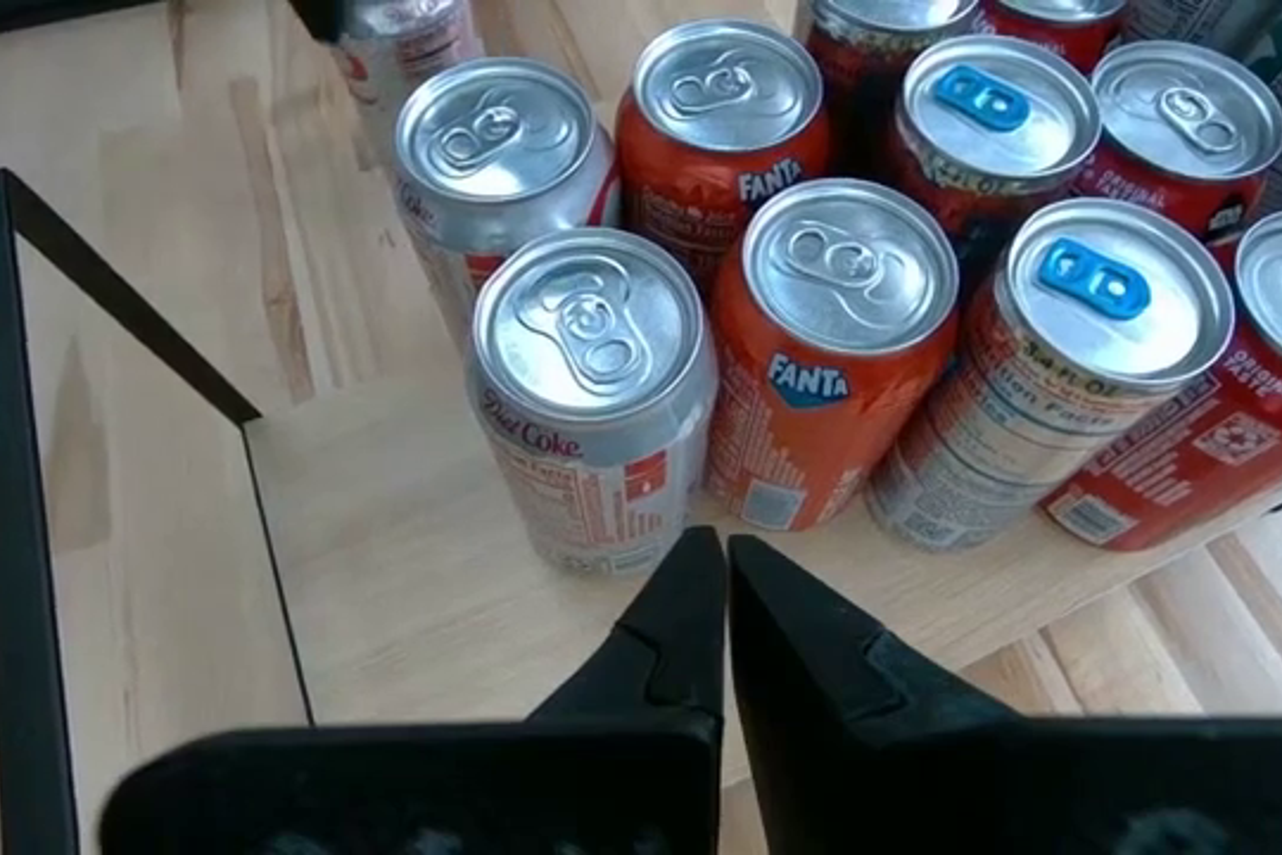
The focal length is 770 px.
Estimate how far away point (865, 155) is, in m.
0.23
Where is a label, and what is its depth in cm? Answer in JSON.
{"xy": [1257, 426], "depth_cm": 19.7}
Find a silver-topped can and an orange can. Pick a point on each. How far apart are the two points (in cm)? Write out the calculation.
Silver-topped can: at (592, 369), depth ≈ 17.5 cm
Orange can: at (834, 295), depth ≈ 18.8 cm
Gap in the image plane ≈ 6.1 cm
Depth gap = 18.8 − 17.5 = 1.3 cm
Total distance = √(gap in the image plane² + depth gap²) = √(6.1² + 1.3²) = 6.2 cm
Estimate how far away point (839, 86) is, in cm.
23.0
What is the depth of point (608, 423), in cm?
17.1
